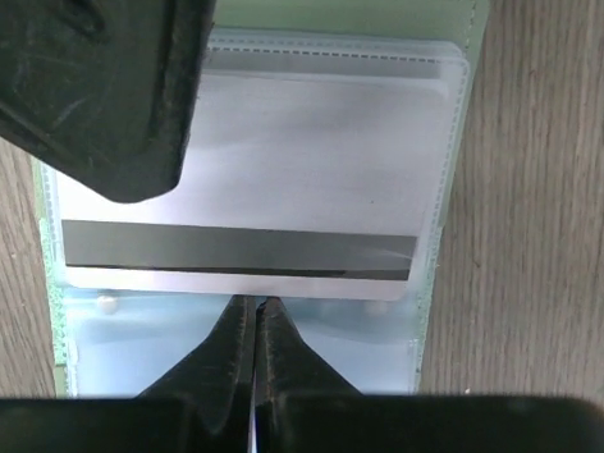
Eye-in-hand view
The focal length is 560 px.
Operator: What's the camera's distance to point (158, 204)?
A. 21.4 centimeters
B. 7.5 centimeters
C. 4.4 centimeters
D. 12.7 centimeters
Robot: D. 12.7 centimeters
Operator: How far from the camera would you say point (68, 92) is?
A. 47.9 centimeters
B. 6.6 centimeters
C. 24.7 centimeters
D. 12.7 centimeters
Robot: B. 6.6 centimeters
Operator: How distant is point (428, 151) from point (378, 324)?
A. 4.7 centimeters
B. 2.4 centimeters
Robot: A. 4.7 centimeters
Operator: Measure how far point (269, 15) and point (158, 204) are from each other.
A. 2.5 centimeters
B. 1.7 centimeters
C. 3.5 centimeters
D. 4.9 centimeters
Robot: D. 4.9 centimeters
